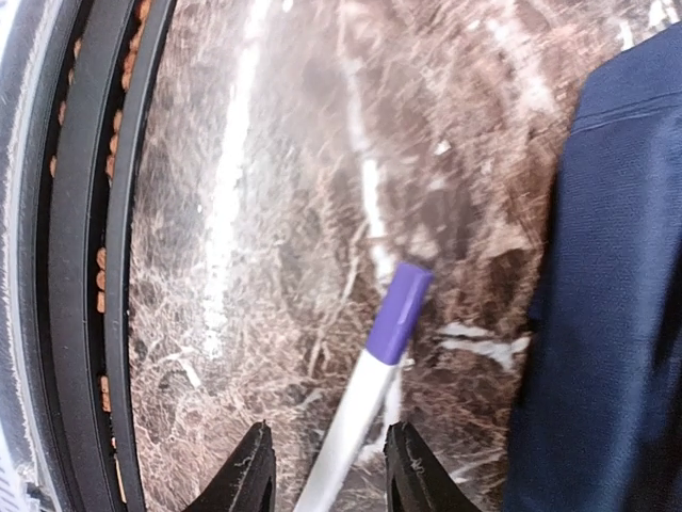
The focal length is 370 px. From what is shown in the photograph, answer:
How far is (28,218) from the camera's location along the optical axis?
0.363 feet

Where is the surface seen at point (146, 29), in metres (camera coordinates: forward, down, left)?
(0.103, -0.082, 0.067)

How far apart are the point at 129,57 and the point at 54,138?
0.143 feet

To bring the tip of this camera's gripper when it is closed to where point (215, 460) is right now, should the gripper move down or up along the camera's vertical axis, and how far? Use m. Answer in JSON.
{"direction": "down", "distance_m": 0.028}

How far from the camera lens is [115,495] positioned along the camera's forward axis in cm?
13.0

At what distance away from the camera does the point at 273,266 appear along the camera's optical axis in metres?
0.114

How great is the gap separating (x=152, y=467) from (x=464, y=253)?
151 mm

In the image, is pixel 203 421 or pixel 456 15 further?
pixel 203 421

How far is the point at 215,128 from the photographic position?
0.108m

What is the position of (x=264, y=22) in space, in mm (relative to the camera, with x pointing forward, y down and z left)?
(103, -78, 22)

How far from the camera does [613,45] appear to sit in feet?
0.329

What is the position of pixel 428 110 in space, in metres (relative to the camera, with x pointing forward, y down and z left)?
(0.107, -0.046, -0.031)

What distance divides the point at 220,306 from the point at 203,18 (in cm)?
10.0

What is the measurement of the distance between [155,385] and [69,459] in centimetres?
7.9

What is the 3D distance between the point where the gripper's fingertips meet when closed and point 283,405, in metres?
0.031

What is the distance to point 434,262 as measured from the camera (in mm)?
113

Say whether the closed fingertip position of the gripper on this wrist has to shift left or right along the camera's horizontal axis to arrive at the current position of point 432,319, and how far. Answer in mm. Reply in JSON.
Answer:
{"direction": "right", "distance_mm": 33}

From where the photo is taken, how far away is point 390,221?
11.1 centimetres

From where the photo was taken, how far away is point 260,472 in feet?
0.258

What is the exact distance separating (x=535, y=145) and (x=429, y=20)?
0.055 m

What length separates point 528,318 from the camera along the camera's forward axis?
0.378ft

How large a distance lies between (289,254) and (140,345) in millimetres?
66

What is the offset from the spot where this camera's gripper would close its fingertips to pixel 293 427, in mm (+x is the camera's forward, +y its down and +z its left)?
(28, 9, 14)

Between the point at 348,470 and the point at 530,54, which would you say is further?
the point at 348,470
